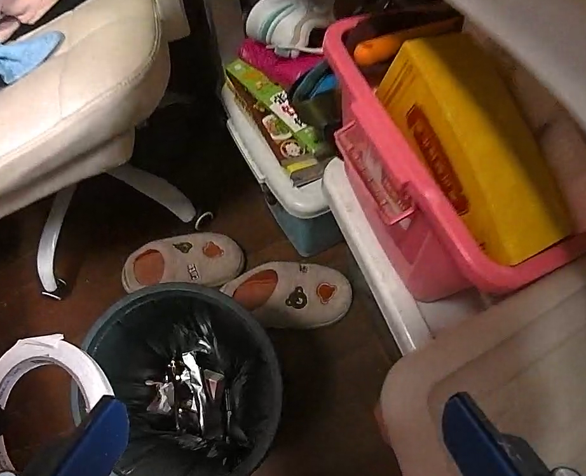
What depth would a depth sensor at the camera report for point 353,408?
0.670 metres
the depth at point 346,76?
0.289 metres
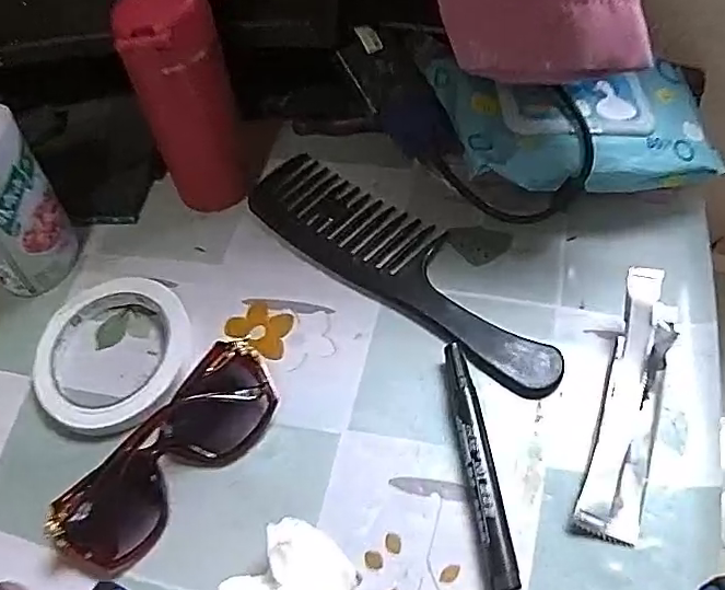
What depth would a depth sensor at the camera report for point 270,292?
0.401 metres
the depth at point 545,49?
0.326 metres
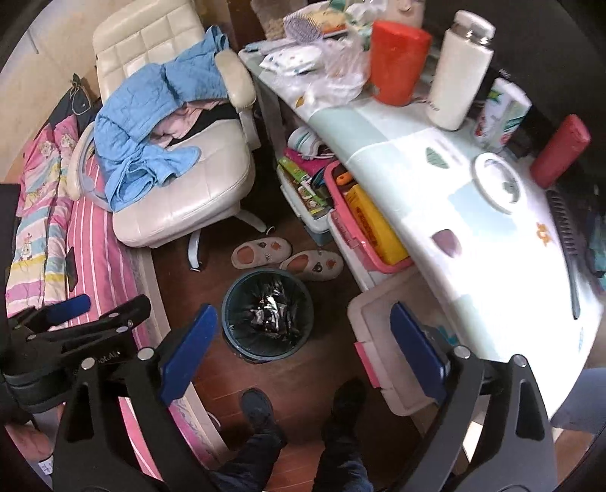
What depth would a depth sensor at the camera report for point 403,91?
0.283 metres
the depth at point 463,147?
0.278 metres
